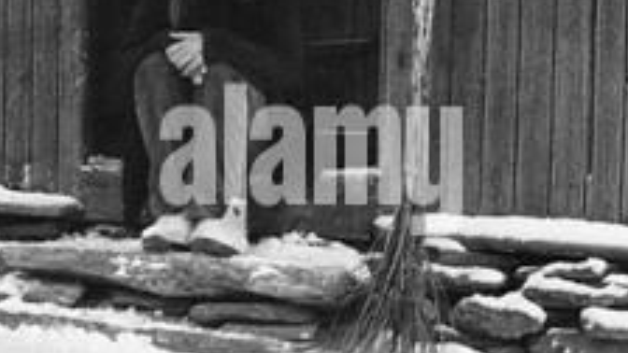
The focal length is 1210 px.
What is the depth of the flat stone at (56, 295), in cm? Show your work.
Endpoints: (19, 289), (84, 296)
Physical span ≈ 24.3 cm
Apparent span = √((84 - 19)² + (296 - 289)²) = 65 px
Distance = focal length · physical span / apparent span = 1210 · 24.3 / 65 = 452.4 cm
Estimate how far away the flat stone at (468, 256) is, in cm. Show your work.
Endpoints: (425, 246), (513, 267)
Physical span ≈ 29.5 cm
Apparent span = √((513 - 425)² + (267 - 246)²) = 90 px
Distance = focal length · physical span / apparent span = 1210 · 29.5 / 90 = 396.6 cm
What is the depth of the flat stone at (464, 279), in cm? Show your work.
Endpoints: (431, 277), (508, 283)
Physical span ≈ 24.8 cm
Apparent span = √((508 - 431)² + (283 - 277)²) = 77 px
Distance = focal length · physical span / apparent span = 1210 · 24.8 / 77 = 389.7 cm
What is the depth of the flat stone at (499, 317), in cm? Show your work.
Endpoints: (451, 323), (547, 314)
Physical span ≈ 29.9 cm
Apparent span = √((547 - 451)² + (323 - 314)²) = 96 px
Distance = focal length · physical span / apparent span = 1210 · 29.9 / 96 = 376.9 cm
